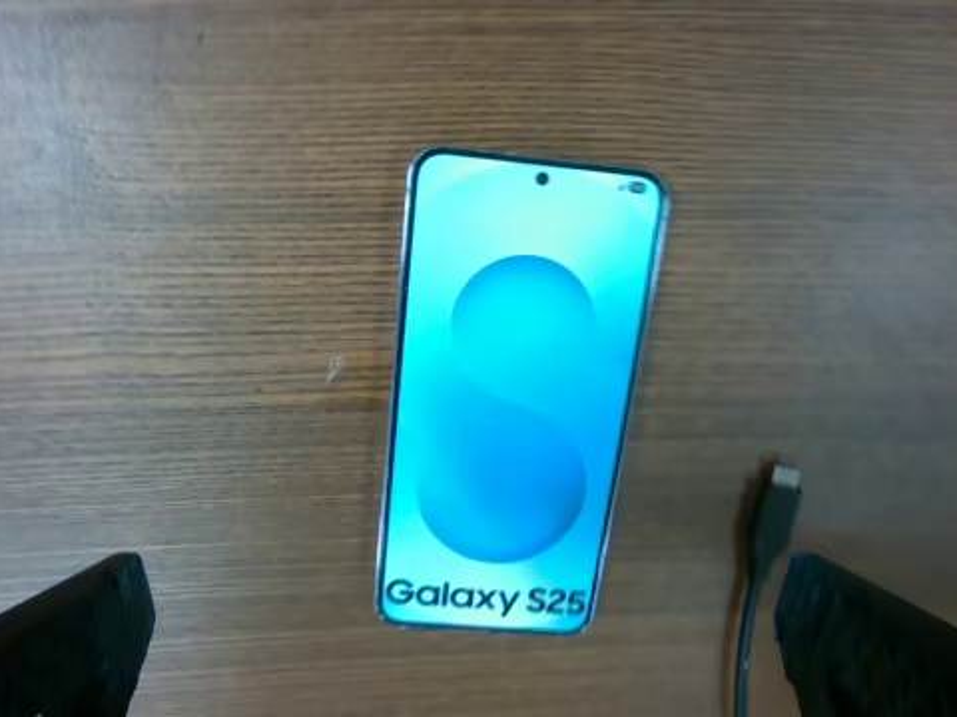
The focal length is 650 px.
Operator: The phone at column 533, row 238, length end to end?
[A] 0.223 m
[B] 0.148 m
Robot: [B]
